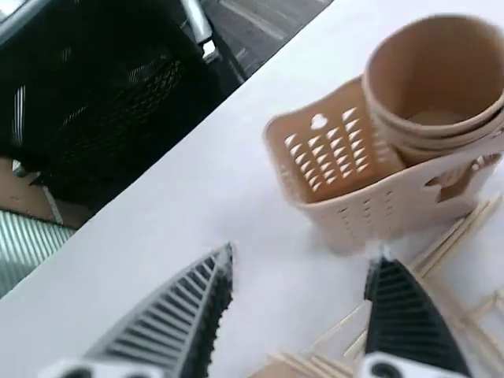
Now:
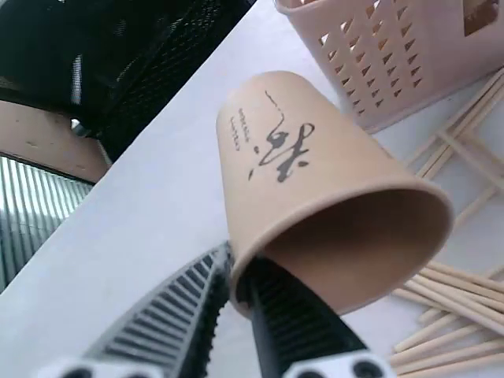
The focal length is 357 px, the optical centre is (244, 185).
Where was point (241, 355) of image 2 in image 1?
out of view
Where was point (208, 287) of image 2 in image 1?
on the gripper
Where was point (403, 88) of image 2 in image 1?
[380, 229]
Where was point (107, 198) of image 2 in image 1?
[67, 288]
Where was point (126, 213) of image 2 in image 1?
[90, 310]
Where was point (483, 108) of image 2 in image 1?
[446, 252]
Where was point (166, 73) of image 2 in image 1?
[125, 125]
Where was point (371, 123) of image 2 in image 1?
[348, 250]
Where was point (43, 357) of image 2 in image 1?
out of view
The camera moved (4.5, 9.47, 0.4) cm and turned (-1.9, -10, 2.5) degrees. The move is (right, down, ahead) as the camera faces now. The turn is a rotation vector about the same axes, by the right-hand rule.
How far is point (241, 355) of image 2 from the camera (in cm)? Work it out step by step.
Match in image 1: out of view, so can't triangulate
Depth by eye ≈ 30.5 cm
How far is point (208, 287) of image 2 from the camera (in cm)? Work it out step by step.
Match in image 1: it moves with the camera, so can't triangulate
Depth by eye ≈ 11.1 cm
